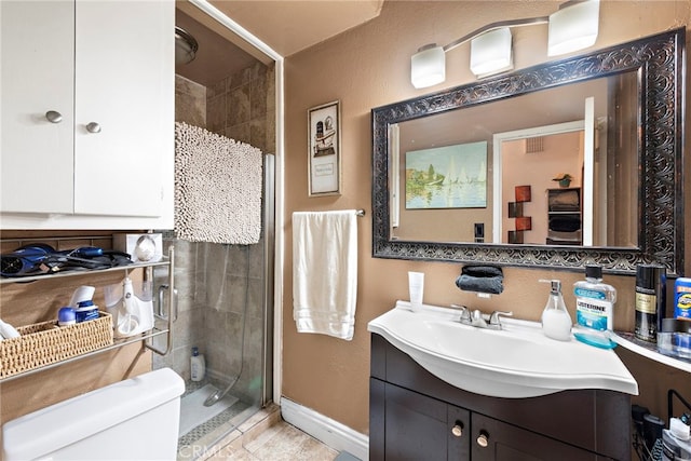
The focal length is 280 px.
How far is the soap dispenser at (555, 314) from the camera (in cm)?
89.9
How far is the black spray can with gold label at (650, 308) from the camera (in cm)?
78.2
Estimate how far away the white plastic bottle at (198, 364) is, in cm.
182.6
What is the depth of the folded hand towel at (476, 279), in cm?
103.8
